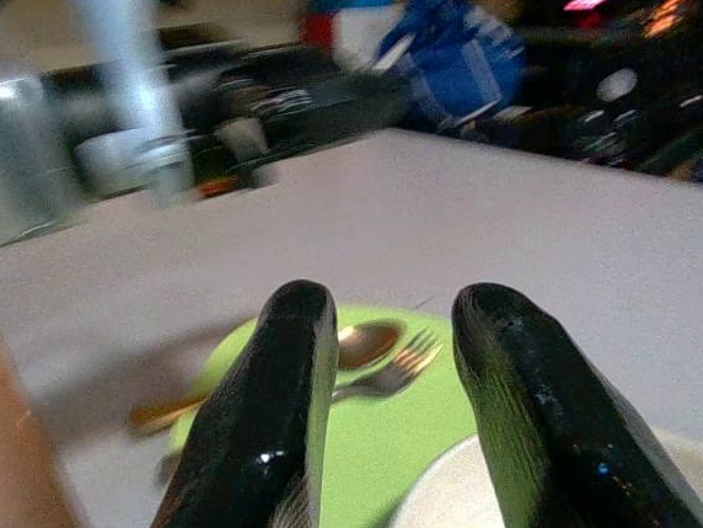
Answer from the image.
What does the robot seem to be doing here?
It seems to be handling tableware, with its gripper open over a table.
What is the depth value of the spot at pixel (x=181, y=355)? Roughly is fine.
36 centimetres
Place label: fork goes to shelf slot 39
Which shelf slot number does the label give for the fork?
The label gives shelf slot 39 for the fork.
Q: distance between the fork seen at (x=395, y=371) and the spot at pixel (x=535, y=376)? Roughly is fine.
26 centimetres
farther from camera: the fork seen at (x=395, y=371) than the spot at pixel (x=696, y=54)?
No
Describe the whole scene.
Two dark gripper fingers reach over a pale table, where a fork and a spoon lie on a light green plate. Part of a white, rounded object shows at the lower right. The background is blurry, with a blue item and dark clutter beyond the table.
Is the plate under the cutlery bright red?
No, the plate under the cutlery is light green.
